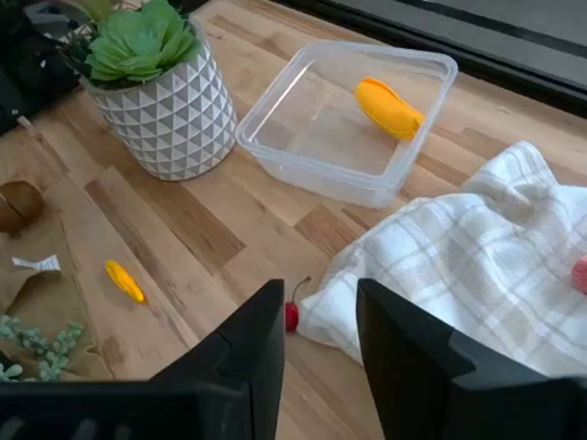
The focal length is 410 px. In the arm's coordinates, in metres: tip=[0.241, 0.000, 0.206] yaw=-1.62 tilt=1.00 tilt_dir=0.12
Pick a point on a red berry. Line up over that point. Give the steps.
Red berry: pixel (294, 308)
Going straight down, the gripper lands at: (383, 431)
Gap right in the picture ≈ -0.057 m
Gap up in the picture ≈ 0.088 m
Picture right, in the arm's axes = (cos(yaw), sin(yaw)) = (cos(-1.62), sin(-1.62)) = (-0.049, -0.999)
Picture up, in the arm's axes = (-sin(yaw), cos(yaw)) = (0.999, -0.049)
Move = gap right * picture right + gap up * picture up = -0.057 * (-0.049, -0.999) + 0.088 * (0.999, -0.049) = (0.091, 0.053) m
New position = tip + move = (0.241, 0.000) + (0.091, 0.053) = (0.332, 0.053) m
Distance to move = sqrt(0.091^2 + 0.053^2) = 0.105 m
Lined up before moving (within 0.02 m)? 0.105 >= 0.02, so no
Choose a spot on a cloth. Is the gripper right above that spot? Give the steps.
Cloth: pixel (475, 250)
Going straight down, the gripper lands at: (383, 431)
Gap right in the picture ≈ 0.086 m
Gap up in the picture ≈ 0.113 m
Picture right, in the arm's axes = (cos(yaw), sin(yaw)) = (cos(-1.62), sin(-1.62)) = (-0.049, -0.999)
Picture up, in the arm's axes = (-sin(yaw), cos(yaw)) = (0.999, -0.049)
Move = gap right * picture right + gap up * picture up = 0.086 * (-0.049, -0.999) + 0.113 * (0.999, -0.049) = (0.109, -0.091) m
New position = tip + move = (0.241, 0.000) + (0.109, -0.091) = (0.350, -0.091) m
Distance to move = sqrt(0.109^2 + (-0.091)^2) = 0.142 m
Lined up (within 0.02 m)? 0.142 >= 0.02, so no
